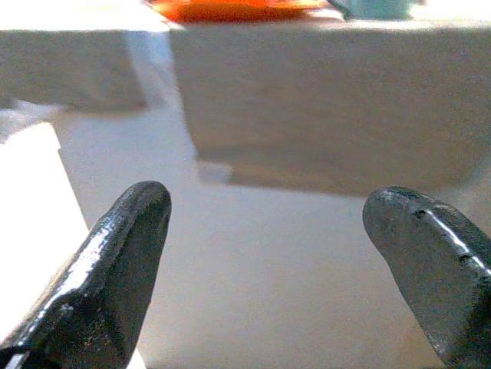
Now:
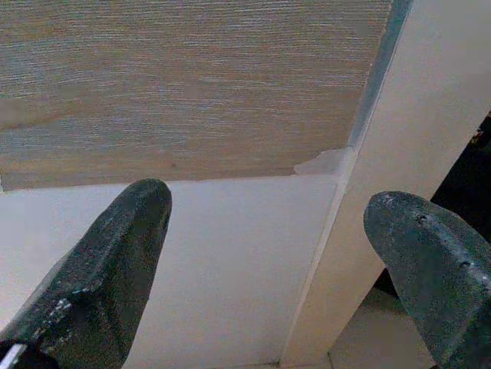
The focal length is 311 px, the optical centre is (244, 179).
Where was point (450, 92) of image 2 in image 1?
out of view
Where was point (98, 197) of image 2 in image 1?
[280, 208]
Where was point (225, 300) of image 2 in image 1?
[324, 321]
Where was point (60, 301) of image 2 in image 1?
on the gripper
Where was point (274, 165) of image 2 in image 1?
hidden
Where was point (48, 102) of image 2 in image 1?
[288, 145]
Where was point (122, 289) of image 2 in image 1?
on the gripper
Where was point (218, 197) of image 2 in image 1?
[357, 225]
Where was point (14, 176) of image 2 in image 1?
[240, 183]
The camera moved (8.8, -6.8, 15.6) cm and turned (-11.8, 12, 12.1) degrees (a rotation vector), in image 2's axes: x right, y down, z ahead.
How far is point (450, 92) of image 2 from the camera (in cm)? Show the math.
Same point in image 1: out of view, so can't triangulate
Depth ≈ 22.3 cm
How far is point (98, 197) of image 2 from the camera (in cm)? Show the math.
Same point in image 1: (280, 208)
Lens distortion: small
Without the rotation = (280, 208) rotated by (11.8, -12, -12.1) degrees = (213, 143)
Shift in x = 213 − 98 = 115 px
Pixels from centre = 213 − 244 = -31 px
Depth = (focal length × move right − pixels from centre × move ahead) / shift = (311 × 8.8 − (-31) × 15.6) / 115 = (2736.8 − (-483.6)) / 115 = 3220.4 / 115 = 28.0 cm
